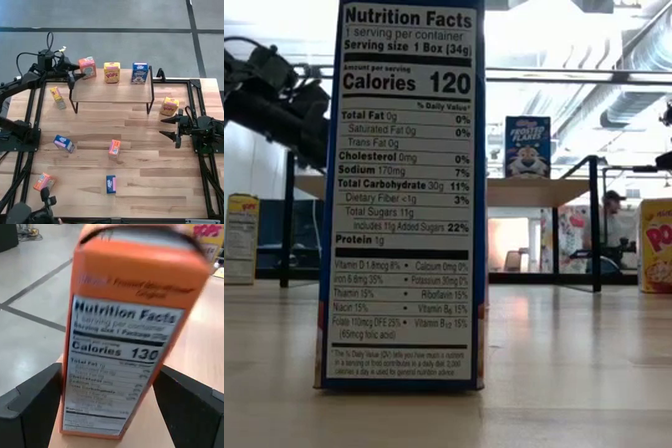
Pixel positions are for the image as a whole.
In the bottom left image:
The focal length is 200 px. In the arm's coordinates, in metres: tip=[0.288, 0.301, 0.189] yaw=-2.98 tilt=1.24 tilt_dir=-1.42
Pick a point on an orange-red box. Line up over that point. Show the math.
Orange-red box: pixel (121, 348)
Where the gripper would land: (110, 372)
Offset right in the image ≈ 0.000 m
Offset up in the image ≈ -0.016 m, after correcting for the viewing angle (in raw pixels, the point is above the landing spot)
Image right, in the arm's axes = (cos(yaw), sin(yaw)) = (cos(-2.98), sin(-2.98)) = (-0.987, -0.161)
Image up, in the arm's axes = (-sin(yaw), cos(yaw)) = (0.161, -0.987)
Move = offset right * image right + offset up * image up = 0.000 * (-0.987, -0.161) + (-0.016) * (0.161, -0.987) = (-0.003, 0.016) m
Goal = tip + move = (0.288, 0.301) + (-0.003, 0.016) = (0.285, 0.317) m
Length of the move = sqrt((-0.003)^2 + 0.016^2) = 0.016 m
Lined up already (within 0.02 m)? 0.016 < 0.02, so yes
